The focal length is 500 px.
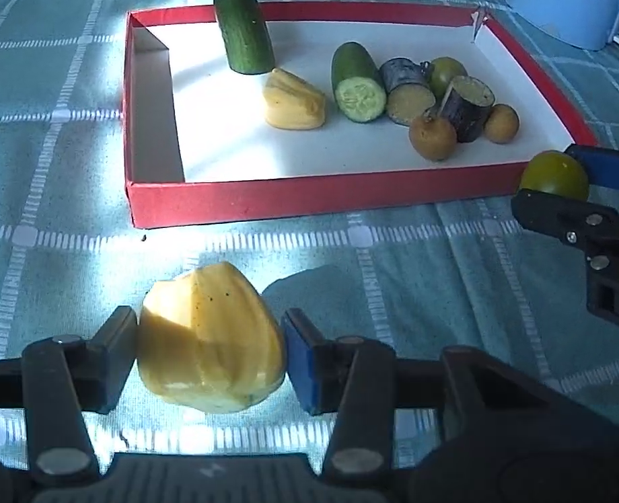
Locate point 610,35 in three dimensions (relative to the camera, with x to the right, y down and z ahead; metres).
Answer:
(0.385, -0.243, 0.494)

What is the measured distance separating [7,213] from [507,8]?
557 mm

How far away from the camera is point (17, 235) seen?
0.229m

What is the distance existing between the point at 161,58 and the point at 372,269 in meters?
0.223

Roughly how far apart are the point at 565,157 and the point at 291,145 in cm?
16.3

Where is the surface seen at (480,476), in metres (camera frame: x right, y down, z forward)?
(0.024, 0.030, 0.061)

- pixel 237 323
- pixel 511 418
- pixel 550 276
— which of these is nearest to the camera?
pixel 511 418

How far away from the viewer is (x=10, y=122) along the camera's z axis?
0.914ft

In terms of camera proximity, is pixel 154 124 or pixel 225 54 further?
pixel 225 54

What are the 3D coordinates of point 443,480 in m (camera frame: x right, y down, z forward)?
(0.019, 0.030, 0.060)

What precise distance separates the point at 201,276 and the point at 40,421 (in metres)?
0.089

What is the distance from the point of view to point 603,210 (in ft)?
0.564

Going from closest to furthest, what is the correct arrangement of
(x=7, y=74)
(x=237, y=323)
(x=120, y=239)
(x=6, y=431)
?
(x=237, y=323), (x=6, y=431), (x=120, y=239), (x=7, y=74)

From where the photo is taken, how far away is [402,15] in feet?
1.284

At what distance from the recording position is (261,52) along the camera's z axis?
0.327 metres

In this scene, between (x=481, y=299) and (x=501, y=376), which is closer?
(x=501, y=376)

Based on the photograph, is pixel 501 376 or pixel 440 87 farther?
pixel 440 87

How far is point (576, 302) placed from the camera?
272mm

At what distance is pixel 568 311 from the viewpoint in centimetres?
26.7

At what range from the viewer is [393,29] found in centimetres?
39.3

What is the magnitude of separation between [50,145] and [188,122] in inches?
3.49

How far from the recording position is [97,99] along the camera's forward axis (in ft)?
1.001

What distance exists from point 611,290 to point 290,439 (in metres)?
0.137
